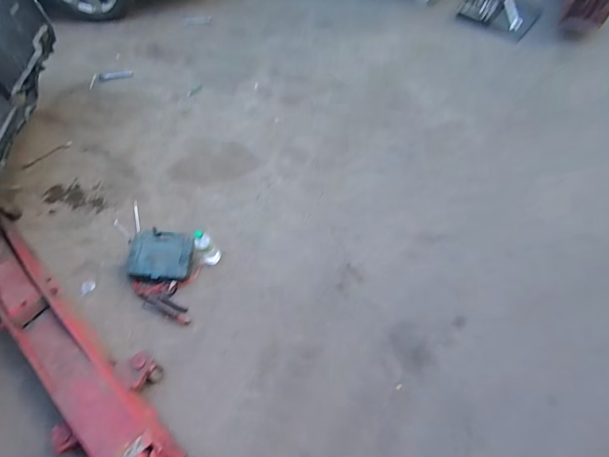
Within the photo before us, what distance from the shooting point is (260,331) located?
125.4cm

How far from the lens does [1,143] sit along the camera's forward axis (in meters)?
1.244

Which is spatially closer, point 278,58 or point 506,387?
point 506,387

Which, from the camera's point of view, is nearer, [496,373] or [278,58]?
[496,373]

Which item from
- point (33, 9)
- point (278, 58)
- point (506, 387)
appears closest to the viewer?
point (506, 387)

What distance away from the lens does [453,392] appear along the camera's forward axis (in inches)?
45.30

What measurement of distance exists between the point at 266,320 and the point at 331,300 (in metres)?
0.246

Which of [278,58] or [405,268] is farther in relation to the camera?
[278,58]

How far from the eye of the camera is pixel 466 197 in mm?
1449

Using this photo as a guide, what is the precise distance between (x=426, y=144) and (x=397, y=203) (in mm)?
331

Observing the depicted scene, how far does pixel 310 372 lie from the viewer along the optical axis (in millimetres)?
1192

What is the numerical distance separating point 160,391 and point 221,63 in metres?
1.568

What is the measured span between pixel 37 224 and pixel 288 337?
1138 millimetres

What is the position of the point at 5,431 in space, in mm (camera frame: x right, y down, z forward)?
(-921, 625, 1095)

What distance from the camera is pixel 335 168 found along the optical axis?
154.9 cm

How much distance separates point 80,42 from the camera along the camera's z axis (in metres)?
1.943

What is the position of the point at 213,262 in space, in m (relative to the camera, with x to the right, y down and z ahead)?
(-0.355, 0.130, 1.364)

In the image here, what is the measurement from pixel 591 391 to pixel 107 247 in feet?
5.795

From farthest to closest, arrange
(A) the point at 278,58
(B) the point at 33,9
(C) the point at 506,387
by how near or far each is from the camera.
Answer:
(A) the point at 278,58, (B) the point at 33,9, (C) the point at 506,387

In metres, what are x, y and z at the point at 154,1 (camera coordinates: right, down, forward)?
(-0.887, -1.336, 2.023)

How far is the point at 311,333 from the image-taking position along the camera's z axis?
1246 mm

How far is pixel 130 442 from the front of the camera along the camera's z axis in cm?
96.0

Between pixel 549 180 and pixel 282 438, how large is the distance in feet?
4.644
